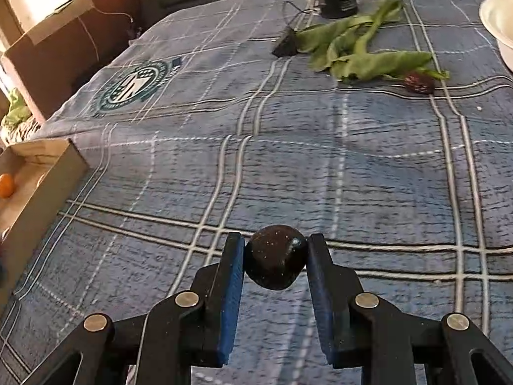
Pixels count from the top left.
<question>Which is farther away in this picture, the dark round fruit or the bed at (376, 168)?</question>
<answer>The bed.</answer>
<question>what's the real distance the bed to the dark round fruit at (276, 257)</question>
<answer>10 cm.</answer>
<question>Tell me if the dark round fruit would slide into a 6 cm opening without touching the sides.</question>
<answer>Yep.</answer>
